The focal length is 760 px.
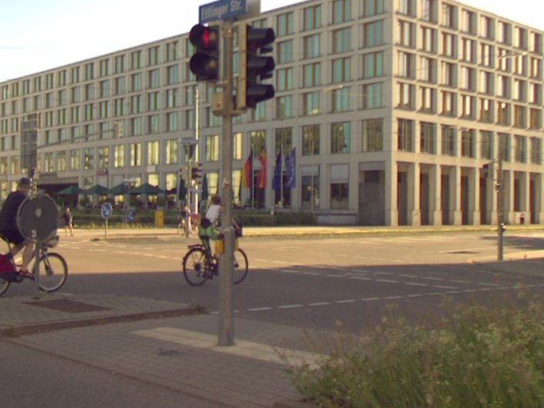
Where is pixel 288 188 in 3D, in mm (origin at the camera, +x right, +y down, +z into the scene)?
(1447, -1397, 74225)

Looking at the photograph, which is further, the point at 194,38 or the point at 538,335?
the point at 194,38

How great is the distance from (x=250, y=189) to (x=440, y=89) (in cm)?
2159

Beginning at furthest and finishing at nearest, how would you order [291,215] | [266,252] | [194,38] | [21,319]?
[291,215] > [266,252] > [21,319] > [194,38]

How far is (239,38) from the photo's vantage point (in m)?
7.48

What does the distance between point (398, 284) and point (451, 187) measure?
6717cm

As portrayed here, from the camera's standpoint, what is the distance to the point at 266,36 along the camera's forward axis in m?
7.42

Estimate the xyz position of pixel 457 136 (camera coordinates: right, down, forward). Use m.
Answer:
(18.88, -6.78, 82.82)

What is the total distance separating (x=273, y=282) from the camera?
1657 cm

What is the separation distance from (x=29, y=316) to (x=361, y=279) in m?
10.5

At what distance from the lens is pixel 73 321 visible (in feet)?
28.4

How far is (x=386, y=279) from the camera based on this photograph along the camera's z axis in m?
18.3

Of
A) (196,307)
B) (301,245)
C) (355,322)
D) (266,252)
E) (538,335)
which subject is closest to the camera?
(538,335)

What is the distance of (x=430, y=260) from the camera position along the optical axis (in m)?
26.5

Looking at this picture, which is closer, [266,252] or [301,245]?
[266,252]

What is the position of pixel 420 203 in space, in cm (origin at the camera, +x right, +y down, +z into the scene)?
(1446, -6, 7885)

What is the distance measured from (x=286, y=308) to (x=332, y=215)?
67340 mm

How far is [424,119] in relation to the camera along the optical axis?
78333 mm

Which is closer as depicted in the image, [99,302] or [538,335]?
[538,335]

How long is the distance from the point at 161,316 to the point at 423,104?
7193 cm

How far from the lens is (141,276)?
54.9 feet

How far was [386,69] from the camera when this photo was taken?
74.4 m

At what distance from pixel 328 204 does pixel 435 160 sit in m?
11.4
